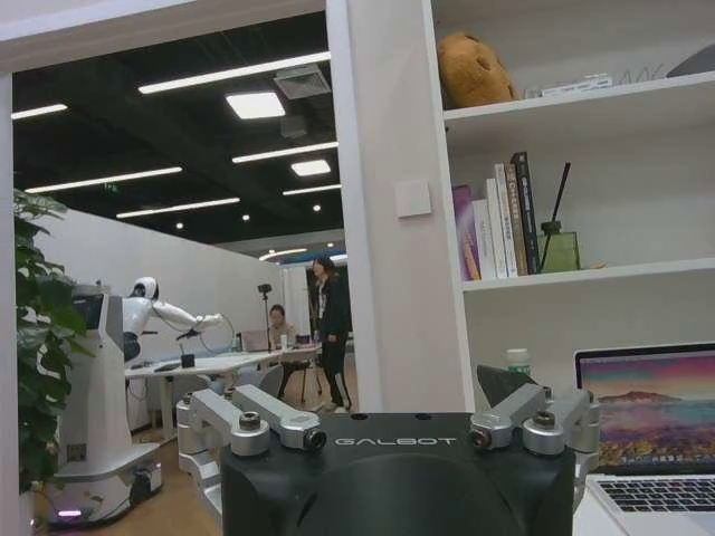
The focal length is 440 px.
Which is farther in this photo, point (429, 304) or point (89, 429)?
point (89, 429)

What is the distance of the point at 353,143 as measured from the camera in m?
1.15

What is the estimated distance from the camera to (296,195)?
7.33 meters

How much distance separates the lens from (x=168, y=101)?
17.870ft

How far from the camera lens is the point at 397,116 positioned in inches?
45.11

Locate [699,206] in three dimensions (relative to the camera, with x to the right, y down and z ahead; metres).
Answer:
(0.785, -0.153, 1.003)

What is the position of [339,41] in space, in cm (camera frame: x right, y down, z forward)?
(-4.8, -61.4, 116.8)

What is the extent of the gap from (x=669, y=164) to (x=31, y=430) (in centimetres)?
247.7

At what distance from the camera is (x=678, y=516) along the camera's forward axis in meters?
0.62

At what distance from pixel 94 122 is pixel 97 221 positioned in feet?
8.13

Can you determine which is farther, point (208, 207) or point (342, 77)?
point (208, 207)

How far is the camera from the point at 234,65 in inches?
180.24

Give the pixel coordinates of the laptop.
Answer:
(654, 429)

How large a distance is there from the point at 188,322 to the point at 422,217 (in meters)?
2.31

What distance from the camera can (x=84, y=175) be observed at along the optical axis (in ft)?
22.56

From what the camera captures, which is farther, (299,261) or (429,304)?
(299,261)

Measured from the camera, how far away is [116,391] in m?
2.55

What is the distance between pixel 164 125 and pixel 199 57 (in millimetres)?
1097
